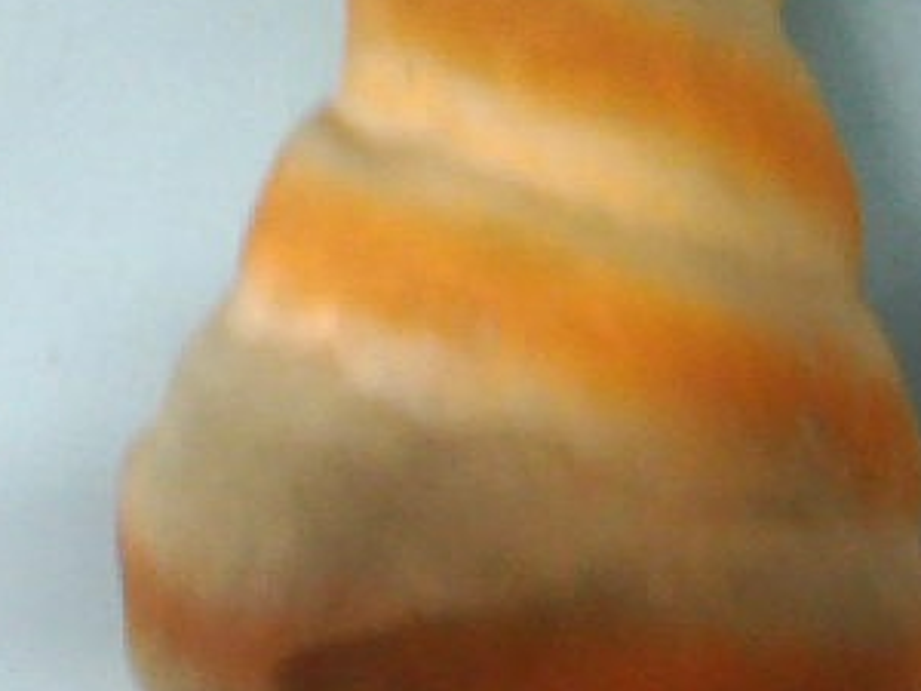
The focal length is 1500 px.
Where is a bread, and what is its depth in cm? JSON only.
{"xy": [541, 588], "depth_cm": 12.8}
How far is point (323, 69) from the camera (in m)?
0.17
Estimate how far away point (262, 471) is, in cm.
13.3
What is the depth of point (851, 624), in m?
0.14
